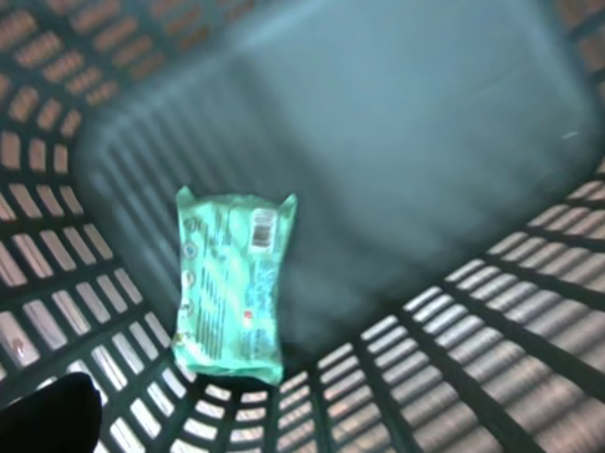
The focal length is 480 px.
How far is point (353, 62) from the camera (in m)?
0.351
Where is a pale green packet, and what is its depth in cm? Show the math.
Location: (235, 227)
Opposite edges: (224, 375), (236, 195)
Size in the image = sqrt((236 - 224)^2 + (375 - 195)^2) = 180 px
True size: about 12.2 cm
Distance = focal length * true size / size in the image = 480 * 12.2 / 180 = 32.5 cm
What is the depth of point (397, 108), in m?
0.356
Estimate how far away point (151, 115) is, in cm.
33.7
